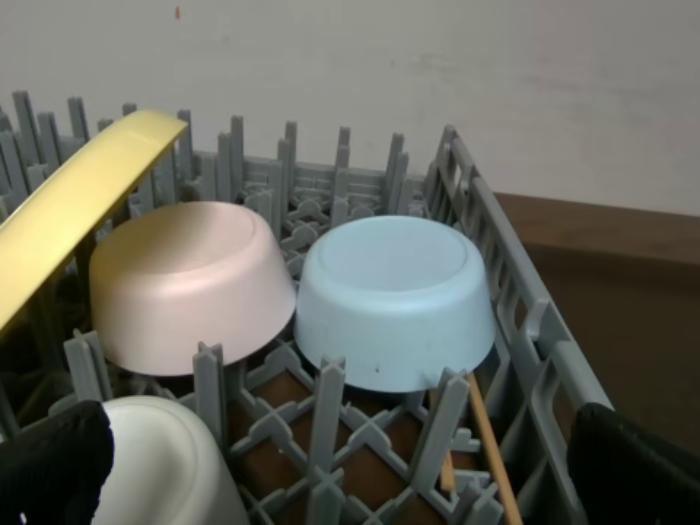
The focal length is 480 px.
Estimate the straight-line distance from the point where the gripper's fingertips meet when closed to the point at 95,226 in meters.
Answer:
0.12

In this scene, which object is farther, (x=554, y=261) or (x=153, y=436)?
(x=554, y=261)

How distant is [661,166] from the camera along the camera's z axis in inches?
23.43

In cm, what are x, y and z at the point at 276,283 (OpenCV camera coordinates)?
(-4.0, 1.1, 25.3)

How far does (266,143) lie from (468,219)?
12.10 inches

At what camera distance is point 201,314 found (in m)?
0.23

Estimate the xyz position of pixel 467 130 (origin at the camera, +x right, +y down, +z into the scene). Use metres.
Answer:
(0.141, -0.159, 0.575)

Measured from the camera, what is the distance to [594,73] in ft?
1.77

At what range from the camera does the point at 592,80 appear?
544mm

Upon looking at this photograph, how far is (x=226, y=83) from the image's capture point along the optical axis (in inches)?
21.61

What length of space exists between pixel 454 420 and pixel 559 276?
28.9 centimetres

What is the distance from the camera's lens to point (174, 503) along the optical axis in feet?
0.43

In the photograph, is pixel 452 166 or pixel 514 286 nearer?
pixel 514 286

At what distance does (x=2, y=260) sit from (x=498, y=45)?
1.718 ft

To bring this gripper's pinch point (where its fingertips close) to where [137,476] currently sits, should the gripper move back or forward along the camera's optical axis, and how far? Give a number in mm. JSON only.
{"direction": "forward", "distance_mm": 38}

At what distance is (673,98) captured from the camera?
0.55 m

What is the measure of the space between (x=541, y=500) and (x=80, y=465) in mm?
208

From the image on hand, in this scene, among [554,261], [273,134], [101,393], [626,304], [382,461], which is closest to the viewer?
[101,393]

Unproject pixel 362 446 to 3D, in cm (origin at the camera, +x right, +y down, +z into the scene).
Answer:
(0.7, 10.2, 26.2)

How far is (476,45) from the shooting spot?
1.727ft

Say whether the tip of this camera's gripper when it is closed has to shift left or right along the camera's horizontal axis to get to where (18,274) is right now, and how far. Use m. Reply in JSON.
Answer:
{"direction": "left", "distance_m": 0.106}

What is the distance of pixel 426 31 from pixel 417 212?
20.0 cm

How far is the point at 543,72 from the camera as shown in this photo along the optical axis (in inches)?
21.26

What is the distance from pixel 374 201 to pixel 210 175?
17.2cm

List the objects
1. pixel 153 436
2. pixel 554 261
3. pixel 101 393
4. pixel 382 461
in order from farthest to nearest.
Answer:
pixel 554 261, pixel 382 461, pixel 101 393, pixel 153 436

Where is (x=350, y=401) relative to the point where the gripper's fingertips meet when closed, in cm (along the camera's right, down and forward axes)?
(0.4, 5.0, 19.1)

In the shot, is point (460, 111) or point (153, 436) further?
point (460, 111)
